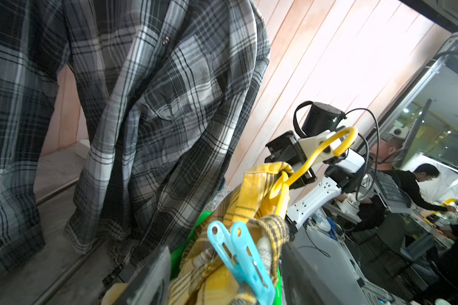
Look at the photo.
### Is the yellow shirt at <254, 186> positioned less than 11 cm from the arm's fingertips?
no

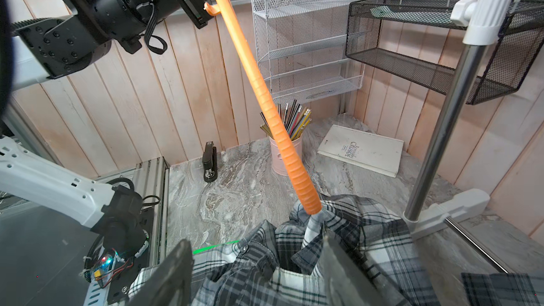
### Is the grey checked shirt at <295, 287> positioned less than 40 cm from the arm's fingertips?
yes

